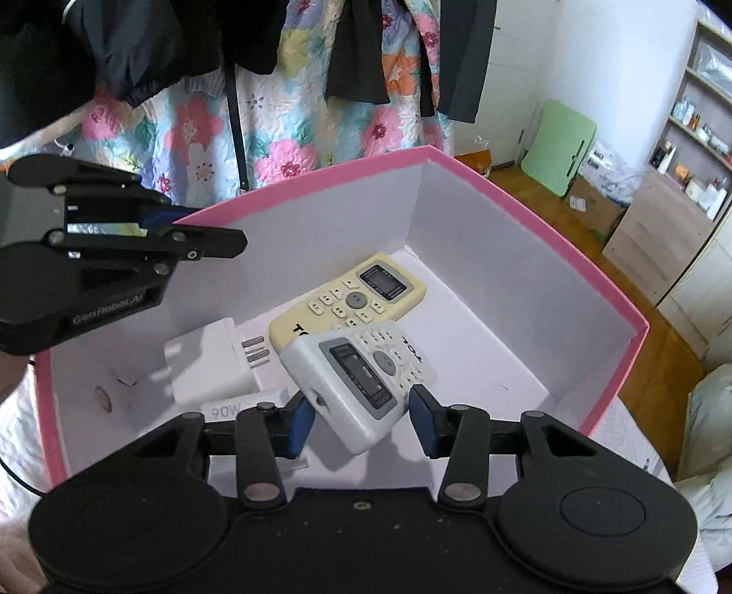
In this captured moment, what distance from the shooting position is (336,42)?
63.1cm

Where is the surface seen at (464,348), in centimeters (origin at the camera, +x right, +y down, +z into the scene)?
(8.0, 2.4, 25.7)

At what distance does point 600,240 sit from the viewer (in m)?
1.62

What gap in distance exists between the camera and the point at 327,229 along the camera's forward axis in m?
0.24

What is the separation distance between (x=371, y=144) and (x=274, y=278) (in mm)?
840

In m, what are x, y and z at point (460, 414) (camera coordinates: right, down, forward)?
(0.030, 0.029, 0.097)

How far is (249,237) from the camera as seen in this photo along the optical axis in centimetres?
19.9

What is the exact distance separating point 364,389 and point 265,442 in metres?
0.06

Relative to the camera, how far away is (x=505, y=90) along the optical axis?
147.3cm

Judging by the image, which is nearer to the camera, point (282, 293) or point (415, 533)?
point (415, 533)

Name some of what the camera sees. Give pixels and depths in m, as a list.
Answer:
- white remote (355, 389): 0.124 m
- yellow remote (352, 302): 0.253 m
- white charger (211, 361): 0.208 m
- pink box (537, 224): 0.190 m

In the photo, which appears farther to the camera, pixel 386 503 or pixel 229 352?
pixel 229 352

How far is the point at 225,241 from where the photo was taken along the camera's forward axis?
0.583 feet

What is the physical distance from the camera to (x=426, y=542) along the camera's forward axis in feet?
0.15

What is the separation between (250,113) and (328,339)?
0.71 meters

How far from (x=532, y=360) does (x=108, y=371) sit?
312 millimetres

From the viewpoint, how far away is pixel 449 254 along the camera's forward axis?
10.75 inches

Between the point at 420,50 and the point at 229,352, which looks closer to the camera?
the point at 229,352
